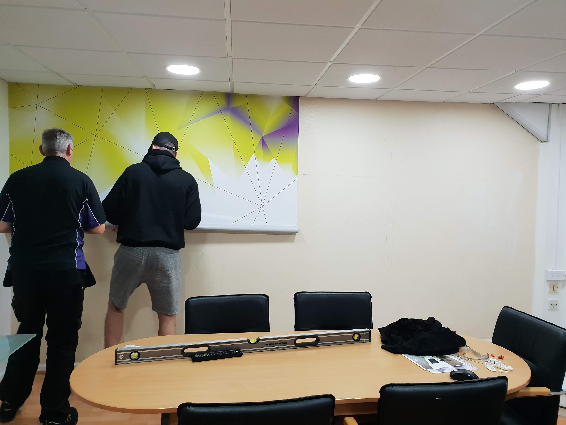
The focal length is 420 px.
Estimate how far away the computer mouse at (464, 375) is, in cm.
175.9
